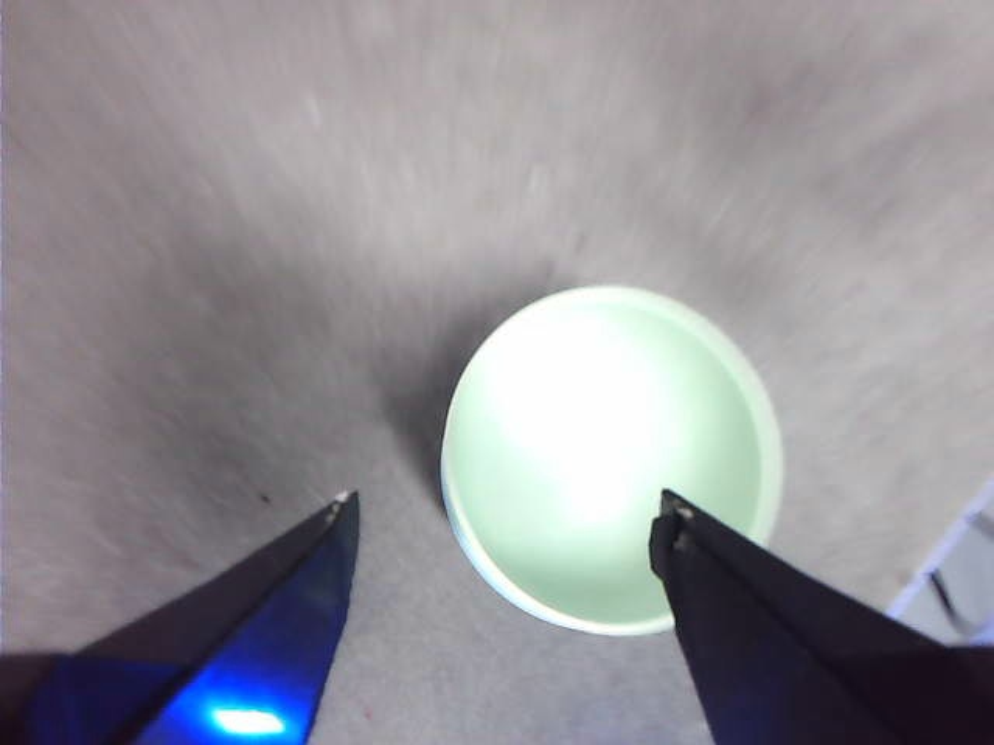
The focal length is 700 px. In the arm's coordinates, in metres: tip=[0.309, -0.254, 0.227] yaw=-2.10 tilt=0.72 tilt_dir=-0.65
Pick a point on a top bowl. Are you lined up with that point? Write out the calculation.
Top bowl: at (608, 452)
Where the gripper would land if it went straight down: (463, 590)
Offset right in the image: about 0.073 m
Offset up in the image: about 0.068 m
Image right, in the arm's axes = (cos(yaw), sin(yaw)) = (cos(-2.10), sin(-2.10)) = (-0.505, -0.863)
Image up, in the arm's axes = (-sin(yaw), cos(yaw)) = (0.863, -0.505)
Move = offset right * image right + offset up * image up = 0.073 * (-0.505, -0.863) + 0.068 * (0.863, -0.505) = (0.022, -0.097) m
New position = tip + move = (0.309, -0.254) + (0.022, -0.097) = (0.331, -0.351) m
Length of the move = sqrt(0.022^2 + (-0.097)^2) = 0.099 m
Lined up (within 0.02 m)? 0.099 >= 0.02, so no
